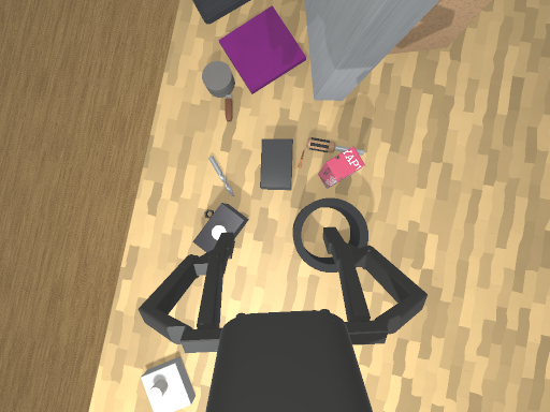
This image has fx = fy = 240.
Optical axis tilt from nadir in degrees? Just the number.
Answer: 4
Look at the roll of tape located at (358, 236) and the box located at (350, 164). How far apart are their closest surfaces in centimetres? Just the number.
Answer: 1.7
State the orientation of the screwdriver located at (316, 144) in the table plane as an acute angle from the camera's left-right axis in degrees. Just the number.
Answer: 11
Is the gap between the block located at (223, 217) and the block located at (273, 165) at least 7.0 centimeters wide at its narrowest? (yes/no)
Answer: no
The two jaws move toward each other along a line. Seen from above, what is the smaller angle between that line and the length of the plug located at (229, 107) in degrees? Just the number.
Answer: 89
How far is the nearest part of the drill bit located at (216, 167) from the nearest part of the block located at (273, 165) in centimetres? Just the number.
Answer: 4.3
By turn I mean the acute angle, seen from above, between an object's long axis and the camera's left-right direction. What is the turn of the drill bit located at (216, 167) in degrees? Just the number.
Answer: 59
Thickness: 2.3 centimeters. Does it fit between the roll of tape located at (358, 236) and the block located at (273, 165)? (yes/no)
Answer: yes
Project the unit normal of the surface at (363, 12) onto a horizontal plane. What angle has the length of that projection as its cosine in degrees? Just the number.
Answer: 15
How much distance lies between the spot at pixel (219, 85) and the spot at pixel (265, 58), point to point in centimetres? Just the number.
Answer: 8.4
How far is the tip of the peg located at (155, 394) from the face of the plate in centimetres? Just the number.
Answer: 1.7
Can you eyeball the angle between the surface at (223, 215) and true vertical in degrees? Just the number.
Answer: 89
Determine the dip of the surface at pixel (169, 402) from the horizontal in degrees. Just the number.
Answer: 0
